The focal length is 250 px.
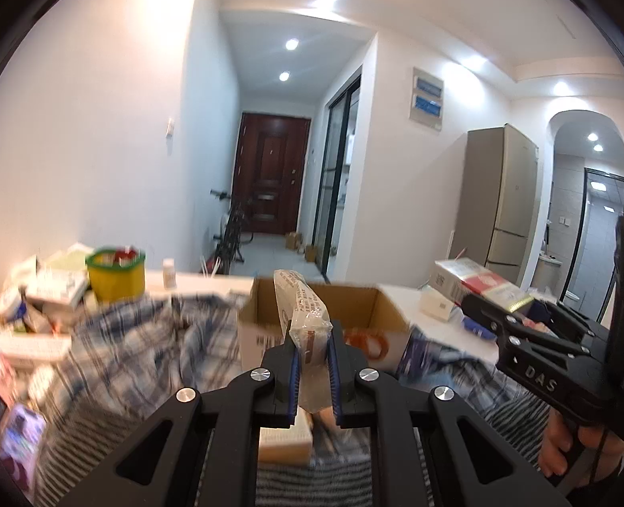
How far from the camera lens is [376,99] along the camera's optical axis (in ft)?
4.846

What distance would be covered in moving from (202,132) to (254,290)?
6.387ft

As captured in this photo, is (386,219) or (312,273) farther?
(312,273)

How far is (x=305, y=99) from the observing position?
3.464 meters

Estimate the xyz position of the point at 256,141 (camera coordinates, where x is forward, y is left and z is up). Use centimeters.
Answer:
(379.8, 93.8, 192.0)

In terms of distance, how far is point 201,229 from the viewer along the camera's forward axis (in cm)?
222.1

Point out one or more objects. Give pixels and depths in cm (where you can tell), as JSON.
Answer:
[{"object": "open cardboard box", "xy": [366, 303], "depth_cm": 39.9}, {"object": "clear plastic-wrapped packet", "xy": [304, 309]}, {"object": "plaid cloth", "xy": [135, 345], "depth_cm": 26.3}, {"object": "small white bottle", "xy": [169, 273], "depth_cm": 49.9}]

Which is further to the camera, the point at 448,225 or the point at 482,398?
the point at 448,225

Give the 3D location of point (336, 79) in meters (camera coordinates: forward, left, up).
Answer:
(2.463, -0.291, 2.142)

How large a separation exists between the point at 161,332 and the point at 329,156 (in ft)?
9.662

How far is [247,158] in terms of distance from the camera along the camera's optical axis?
3.860 metres

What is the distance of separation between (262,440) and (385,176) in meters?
1.756

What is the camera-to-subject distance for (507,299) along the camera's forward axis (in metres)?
0.138

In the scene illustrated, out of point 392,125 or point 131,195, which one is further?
point 392,125

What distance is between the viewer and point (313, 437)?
210 millimetres

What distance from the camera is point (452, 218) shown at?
72.84 inches

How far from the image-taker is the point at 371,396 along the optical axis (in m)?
0.067

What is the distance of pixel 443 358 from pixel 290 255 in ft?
10.199
